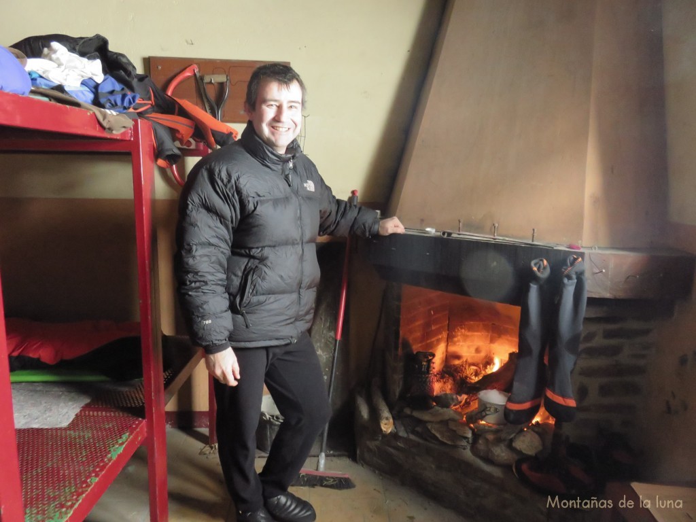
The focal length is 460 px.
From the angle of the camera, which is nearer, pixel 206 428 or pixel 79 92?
pixel 79 92

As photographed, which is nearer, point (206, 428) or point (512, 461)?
point (512, 461)

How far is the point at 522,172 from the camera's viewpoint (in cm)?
174

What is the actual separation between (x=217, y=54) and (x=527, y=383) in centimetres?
191

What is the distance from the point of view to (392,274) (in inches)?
82.0

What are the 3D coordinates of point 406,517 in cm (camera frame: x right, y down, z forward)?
(23, 103, 184)

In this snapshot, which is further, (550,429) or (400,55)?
(400,55)

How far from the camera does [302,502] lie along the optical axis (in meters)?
1.79

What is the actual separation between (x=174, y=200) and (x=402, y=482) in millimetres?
1677

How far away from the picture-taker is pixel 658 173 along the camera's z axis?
66.2 inches

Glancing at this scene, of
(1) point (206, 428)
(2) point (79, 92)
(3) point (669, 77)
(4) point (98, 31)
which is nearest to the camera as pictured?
(2) point (79, 92)

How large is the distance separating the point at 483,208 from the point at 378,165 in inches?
26.2

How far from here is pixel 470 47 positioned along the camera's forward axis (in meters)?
1.96

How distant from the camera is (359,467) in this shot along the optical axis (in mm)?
2152

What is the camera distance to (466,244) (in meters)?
1.71

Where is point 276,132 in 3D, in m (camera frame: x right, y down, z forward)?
(-0.23, -0.41, 1.46)

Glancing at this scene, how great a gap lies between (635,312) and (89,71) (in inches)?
78.4

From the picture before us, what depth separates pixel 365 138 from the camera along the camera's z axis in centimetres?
225

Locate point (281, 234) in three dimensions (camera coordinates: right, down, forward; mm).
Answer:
(-214, -86, 1466)

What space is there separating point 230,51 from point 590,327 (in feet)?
6.30

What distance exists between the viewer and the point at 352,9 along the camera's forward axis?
2.12 m

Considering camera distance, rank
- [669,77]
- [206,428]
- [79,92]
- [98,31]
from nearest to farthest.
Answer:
1. [79,92]
2. [669,77]
3. [98,31]
4. [206,428]

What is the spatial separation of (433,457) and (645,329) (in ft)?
3.16
